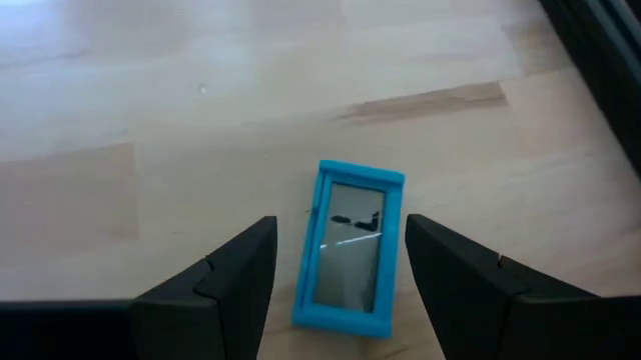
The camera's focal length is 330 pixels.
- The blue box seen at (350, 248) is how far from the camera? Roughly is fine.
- 137 millimeters
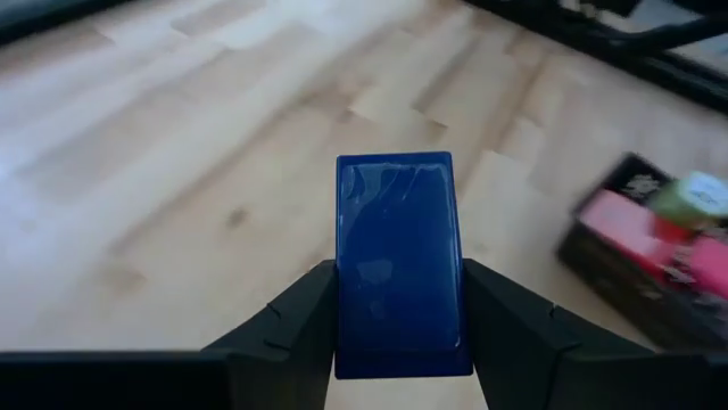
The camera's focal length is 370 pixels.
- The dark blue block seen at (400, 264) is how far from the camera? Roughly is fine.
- 85 millimeters
